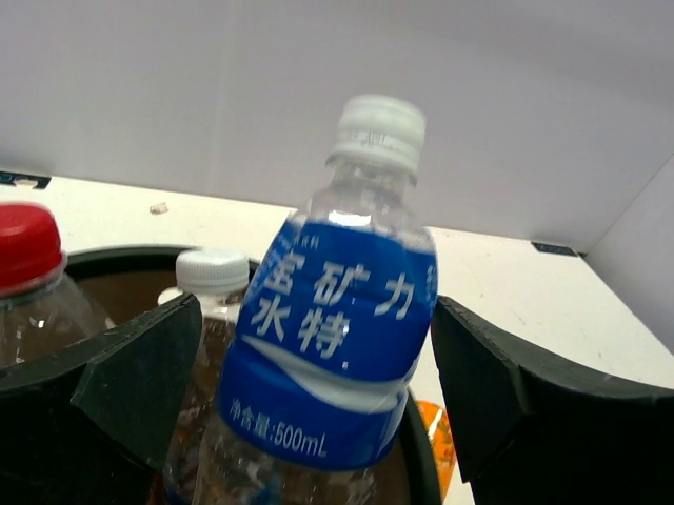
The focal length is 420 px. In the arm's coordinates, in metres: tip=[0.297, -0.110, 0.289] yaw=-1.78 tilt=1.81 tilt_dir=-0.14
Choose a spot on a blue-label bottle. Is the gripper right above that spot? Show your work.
Blue-label bottle: pixel (337, 326)
Where the gripper would land: (314, 302)
Error right in the picture ≈ 0.001 m
Error up in the picture ≈ -0.034 m
Picture right, in the arm's axes = (cos(yaw), sin(yaw)) = (cos(-1.78), sin(-1.78)) = (-0.208, -0.978)
Picture up, in the arm's axes = (-sin(yaw), cos(yaw)) = (0.978, -0.208)
Move = error right · picture right + error up · picture up = 0.001 · (-0.208, -0.978) + (-0.034) · (0.978, -0.208) = (-0.033, 0.006) m
Goal = tip + move = (0.297, -0.110) + (-0.033, 0.006) = (0.264, -0.104) m
Distance to move = √((-0.033)² + 0.006²) = 0.034 m
Lined up (within 0.02 m)? 0.034 ≥ 0.02, so no
